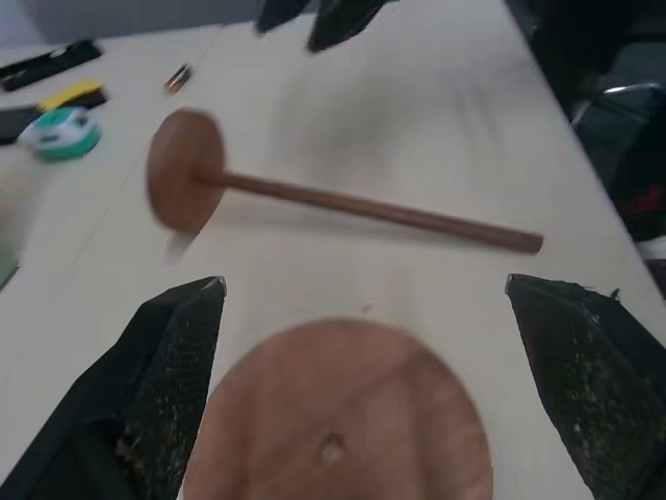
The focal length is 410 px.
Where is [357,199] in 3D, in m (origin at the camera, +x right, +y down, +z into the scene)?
(0.016, -0.035, 0.276)

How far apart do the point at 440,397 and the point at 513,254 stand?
0.108 metres

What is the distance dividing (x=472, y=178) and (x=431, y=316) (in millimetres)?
122

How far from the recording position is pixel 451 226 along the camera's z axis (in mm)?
262

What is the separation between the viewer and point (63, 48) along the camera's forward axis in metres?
0.648

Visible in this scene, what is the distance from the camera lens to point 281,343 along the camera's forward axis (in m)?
0.226

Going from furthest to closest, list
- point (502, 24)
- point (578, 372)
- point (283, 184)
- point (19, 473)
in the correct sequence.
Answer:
point (502, 24) > point (283, 184) > point (578, 372) > point (19, 473)

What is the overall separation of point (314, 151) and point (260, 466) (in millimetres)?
247

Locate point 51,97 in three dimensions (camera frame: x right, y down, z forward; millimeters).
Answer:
(-346, -190, 498)

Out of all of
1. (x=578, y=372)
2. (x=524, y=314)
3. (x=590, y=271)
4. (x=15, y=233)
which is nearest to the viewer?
(x=578, y=372)

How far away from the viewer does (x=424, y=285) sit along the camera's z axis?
0.808 ft

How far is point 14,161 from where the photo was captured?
1.437 ft

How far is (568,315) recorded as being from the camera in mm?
77

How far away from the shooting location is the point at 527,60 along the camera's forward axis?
0.402 meters

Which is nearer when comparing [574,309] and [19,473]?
[19,473]

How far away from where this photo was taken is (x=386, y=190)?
0.997ft

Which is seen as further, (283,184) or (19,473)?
(283,184)

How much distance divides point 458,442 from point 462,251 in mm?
118

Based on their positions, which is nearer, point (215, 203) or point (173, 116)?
point (173, 116)

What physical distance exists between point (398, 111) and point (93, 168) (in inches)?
11.88

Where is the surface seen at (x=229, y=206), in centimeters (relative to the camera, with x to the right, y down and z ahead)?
(-8.1, -3.5, 32.0)

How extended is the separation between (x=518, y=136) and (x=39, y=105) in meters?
0.558

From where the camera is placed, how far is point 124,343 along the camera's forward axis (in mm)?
67
